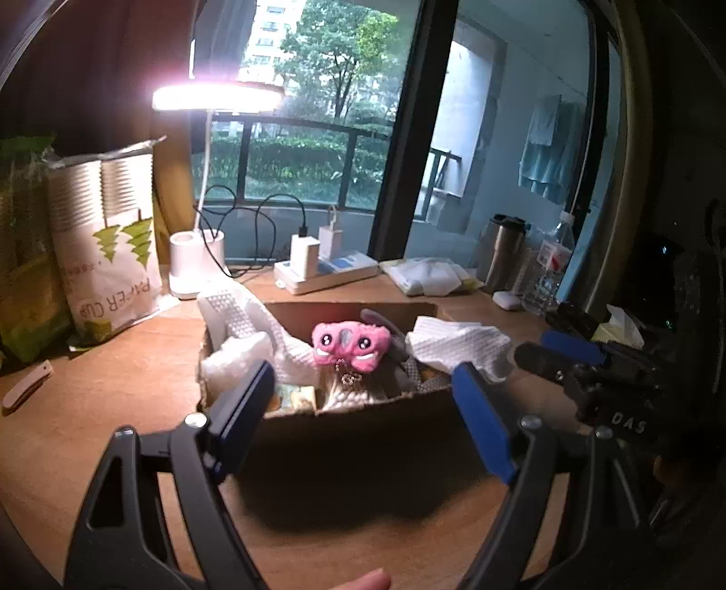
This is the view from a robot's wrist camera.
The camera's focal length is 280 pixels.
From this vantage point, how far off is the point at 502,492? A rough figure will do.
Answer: 18 centimetres
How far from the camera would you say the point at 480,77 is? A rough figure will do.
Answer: 168 centimetres
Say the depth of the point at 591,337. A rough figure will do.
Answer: 44 centimetres
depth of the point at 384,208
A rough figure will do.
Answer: 63 centimetres
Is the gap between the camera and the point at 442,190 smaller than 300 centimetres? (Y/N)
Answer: Y
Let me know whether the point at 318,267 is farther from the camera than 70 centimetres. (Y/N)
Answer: N
